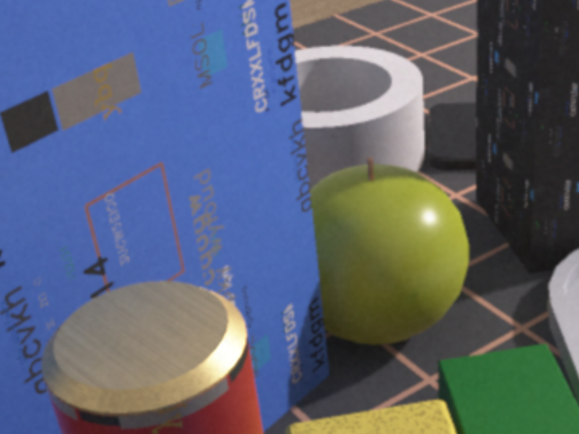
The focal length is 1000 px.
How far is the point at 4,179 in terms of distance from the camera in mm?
285

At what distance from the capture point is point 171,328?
0.26 meters

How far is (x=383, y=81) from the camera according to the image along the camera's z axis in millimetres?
609

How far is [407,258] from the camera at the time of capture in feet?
1.35

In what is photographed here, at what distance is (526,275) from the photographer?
19.34 inches

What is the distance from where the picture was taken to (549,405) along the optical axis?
38.0cm

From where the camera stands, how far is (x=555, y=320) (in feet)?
1.45
